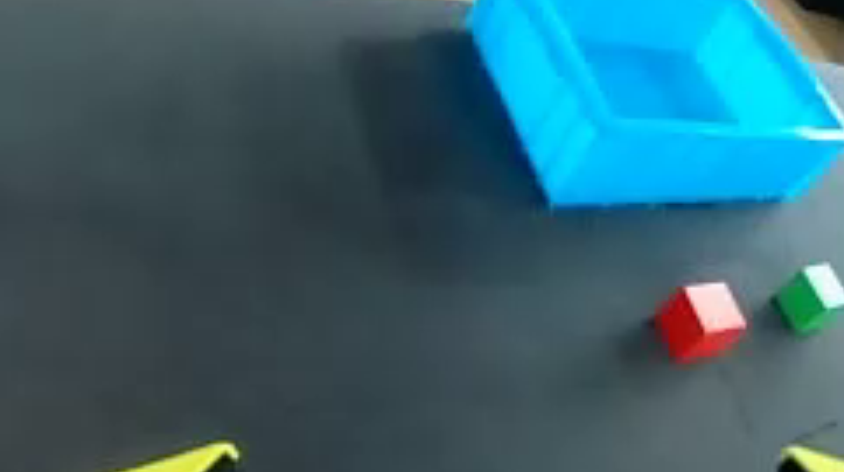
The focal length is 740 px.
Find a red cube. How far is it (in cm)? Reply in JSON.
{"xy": [702, 326], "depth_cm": 35.4}
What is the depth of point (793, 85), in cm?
50.8
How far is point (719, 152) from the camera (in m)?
0.418
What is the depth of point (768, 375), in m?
0.385
